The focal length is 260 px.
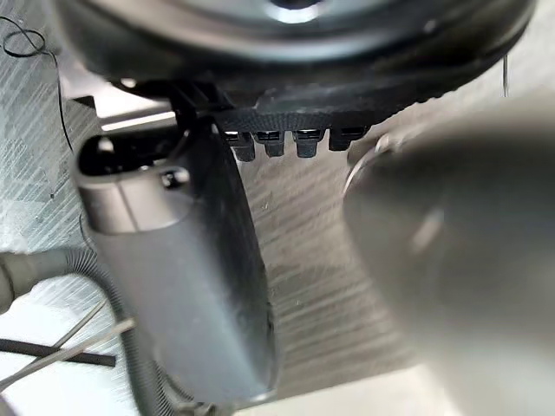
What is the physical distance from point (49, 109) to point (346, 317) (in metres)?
1.194

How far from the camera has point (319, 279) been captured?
71.5cm

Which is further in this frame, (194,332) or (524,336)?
(524,336)

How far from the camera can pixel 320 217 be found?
670 mm

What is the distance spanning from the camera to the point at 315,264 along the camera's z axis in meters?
0.708

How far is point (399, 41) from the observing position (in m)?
0.043

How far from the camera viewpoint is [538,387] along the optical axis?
14.0 centimetres

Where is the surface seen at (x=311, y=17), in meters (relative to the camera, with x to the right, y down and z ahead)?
(0.004, -0.029, 0.039)

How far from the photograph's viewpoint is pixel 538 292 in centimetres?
14.2

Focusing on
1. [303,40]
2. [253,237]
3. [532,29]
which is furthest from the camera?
[532,29]

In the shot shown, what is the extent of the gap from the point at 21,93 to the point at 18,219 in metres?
0.527

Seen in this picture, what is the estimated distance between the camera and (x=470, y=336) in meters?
0.178

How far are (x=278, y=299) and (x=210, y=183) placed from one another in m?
0.761

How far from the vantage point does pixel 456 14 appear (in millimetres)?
42

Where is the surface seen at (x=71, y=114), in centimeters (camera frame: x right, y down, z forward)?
(-71.6, -33.2, 88.4)

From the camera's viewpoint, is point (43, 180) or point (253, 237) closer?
point (253, 237)

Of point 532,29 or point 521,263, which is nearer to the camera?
point 521,263

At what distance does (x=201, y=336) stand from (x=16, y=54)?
1.373 meters

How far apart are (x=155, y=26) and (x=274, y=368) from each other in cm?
9.2

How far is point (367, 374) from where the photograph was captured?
746 millimetres

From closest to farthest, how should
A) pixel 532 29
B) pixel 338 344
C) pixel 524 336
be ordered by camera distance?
1. pixel 524 336
2. pixel 532 29
3. pixel 338 344

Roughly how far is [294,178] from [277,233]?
16.1 centimetres

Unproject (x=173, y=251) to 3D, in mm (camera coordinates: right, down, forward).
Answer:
(-21, 7, 51)
